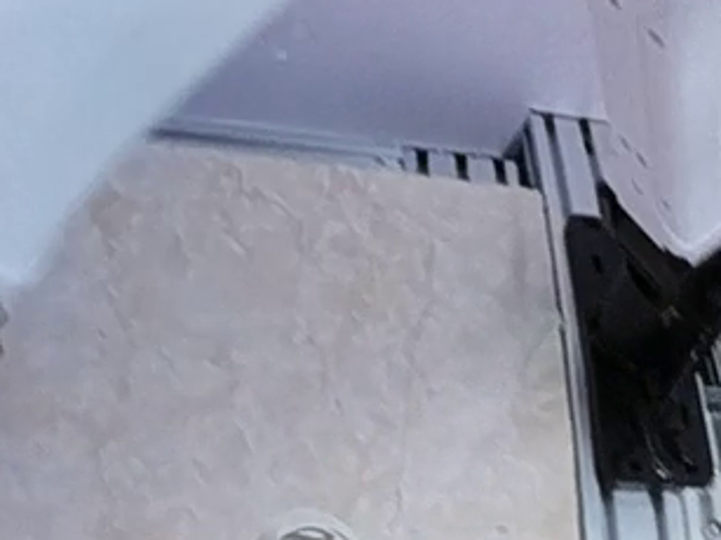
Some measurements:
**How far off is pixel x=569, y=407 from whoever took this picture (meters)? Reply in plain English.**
I'd estimate 0.467 m.

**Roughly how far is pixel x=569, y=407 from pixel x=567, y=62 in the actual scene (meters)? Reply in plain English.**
0.276 m or so.

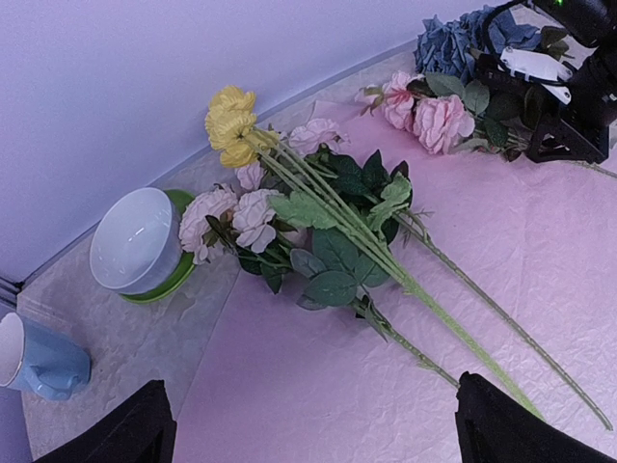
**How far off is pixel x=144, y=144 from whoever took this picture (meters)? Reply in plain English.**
I'd estimate 0.428 m.

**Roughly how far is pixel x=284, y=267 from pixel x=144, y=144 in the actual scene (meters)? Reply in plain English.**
0.285 m or so.

